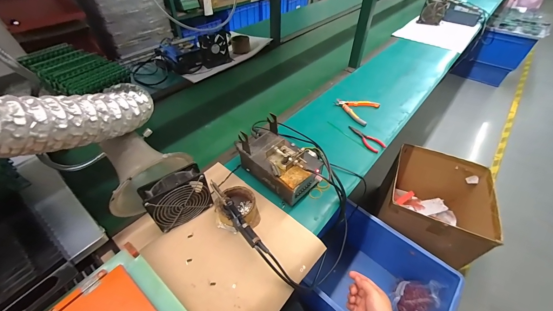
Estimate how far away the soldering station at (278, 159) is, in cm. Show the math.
Edges: (240, 131), (307, 191)
Physical span across the view ≈ 22.7 cm
Apparent span = sqrt((307 - 240)^2 + (191 - 131)^2) = 90 px
Focal length ≈ 240 px
Distance from the camera = focal length * physical span / apparent span = 240 * 22.7 / 90 = 60.5 cm
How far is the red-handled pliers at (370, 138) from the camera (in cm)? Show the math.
Edges: (348, 126), (386, 147)
Physical span across the view ≈ 12.9 cm
Apparent span = sqrt((386 - 348)^2 + (147 - 126)^2) = 43 px
Distance from the camera = focal length * physical span / apparent span = 240 * 12.9 / 43 = 72.0 cm
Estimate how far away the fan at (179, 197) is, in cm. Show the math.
Edges: (147, 212), (208, 184)
Physical span across the view ≈ 14.1 cm
Apparent span = sqrt((208 - 147)^2 + (212 - 184)^2) = 67 px
Distance from the camera = focal length * physical span / apparent span = 240 * 14.1 / 67 = 50.5 cm
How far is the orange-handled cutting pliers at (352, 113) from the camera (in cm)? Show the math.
Edges: (336, 101), (367, 123)
Physical span across the view ≈ 13.3 cm
Apparent span = sqrt((367 - 336)^2 + (123 - 101)^2) = 38 px
Distance from the camera = focal length * physical span / apparent span = 240 * 13.3 / 38 = 84.0 cm
